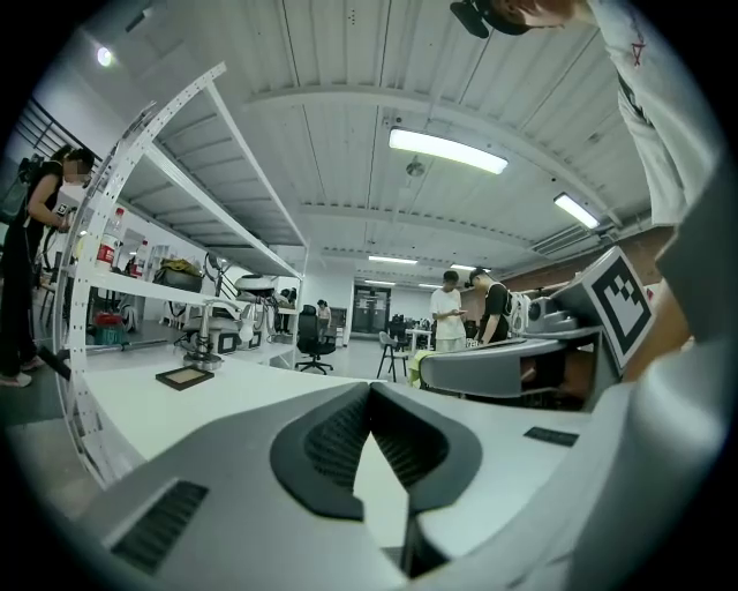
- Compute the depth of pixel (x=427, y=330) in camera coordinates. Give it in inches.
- I'd estimate 182.6 in.
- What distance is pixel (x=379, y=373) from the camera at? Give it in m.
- Depth: 2.868 m.
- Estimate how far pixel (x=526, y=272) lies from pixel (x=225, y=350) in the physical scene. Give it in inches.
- That's roughly 255.0 in.
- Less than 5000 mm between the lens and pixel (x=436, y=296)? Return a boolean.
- True
